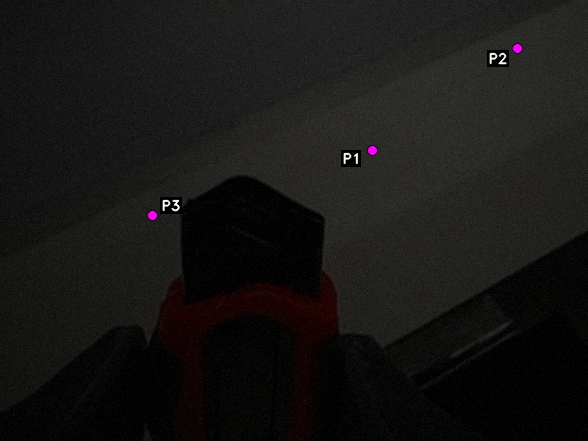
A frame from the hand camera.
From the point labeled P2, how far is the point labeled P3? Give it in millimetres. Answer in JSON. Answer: {"estimate_mm": 216}
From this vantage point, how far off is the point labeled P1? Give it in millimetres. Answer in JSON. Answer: {"estimate_mm": 424}
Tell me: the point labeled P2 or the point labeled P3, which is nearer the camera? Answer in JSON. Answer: {"estimate": "point labeled P3"}
